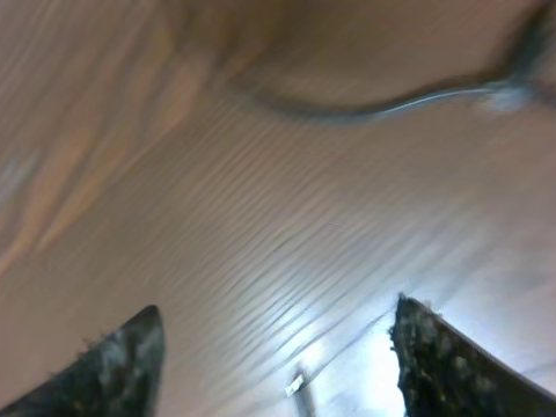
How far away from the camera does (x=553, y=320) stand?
19.5cm

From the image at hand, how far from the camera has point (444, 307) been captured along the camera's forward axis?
0.663 feet

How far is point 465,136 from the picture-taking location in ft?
0.603

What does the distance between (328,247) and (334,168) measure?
43 millimetres

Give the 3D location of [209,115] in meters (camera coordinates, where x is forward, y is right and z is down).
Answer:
(0.201, -0.037, -0.050)

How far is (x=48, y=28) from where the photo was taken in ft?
0.672

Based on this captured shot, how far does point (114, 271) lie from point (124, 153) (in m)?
0.074

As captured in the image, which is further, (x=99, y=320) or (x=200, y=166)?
(x=99, y=320)

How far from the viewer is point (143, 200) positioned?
0.217 m

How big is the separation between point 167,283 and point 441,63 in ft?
0.623

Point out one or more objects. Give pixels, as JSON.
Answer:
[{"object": "dark cord", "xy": [389, 110]}]

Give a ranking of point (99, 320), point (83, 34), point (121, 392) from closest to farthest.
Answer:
1. point (121, 392)
2. point (83, 34)
3. point (99, 320)

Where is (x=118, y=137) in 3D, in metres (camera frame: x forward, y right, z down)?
(0.211, -0.091, -0.041)

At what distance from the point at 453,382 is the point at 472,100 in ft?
0.494

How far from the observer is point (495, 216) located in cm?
18.9

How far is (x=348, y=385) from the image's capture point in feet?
0.722

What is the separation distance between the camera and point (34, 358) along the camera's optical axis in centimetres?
25.2

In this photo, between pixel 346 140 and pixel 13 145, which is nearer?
pixel 346 140
